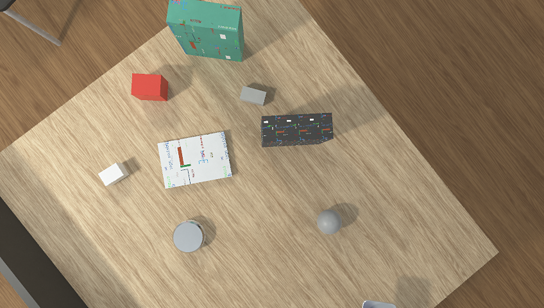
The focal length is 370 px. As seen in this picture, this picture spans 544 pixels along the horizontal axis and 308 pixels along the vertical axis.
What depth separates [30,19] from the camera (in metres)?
1.952

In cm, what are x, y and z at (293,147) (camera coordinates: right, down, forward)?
(6.0, -1.7, 103.7)

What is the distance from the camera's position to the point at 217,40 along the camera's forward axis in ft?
2.885

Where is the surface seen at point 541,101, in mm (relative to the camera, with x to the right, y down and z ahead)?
(1495, -294, 2055)

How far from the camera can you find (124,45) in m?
1.968

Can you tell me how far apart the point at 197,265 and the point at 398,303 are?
570 mm

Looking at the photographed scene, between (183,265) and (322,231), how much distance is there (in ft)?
1.277

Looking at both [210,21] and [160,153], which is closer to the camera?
[210,21]

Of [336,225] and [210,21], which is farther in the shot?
[336,225]

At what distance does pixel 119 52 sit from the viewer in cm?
196.5

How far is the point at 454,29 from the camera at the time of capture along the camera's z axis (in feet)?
6.723

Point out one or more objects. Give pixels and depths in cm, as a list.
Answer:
- box [207, 28]: 81.2 cm
- block [113, 174]: 97.1 cm
- ball [329, 221]: 96.7 cm
- book [194, 160]: 100.7 cm

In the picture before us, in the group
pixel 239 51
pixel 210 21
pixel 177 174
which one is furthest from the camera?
pixel 177 174

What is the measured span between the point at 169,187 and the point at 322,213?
419 mm

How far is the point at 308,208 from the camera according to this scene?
103.2 centimetres

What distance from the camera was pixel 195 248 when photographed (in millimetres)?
980

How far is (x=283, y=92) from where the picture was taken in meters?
1.041

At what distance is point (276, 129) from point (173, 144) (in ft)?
1.072
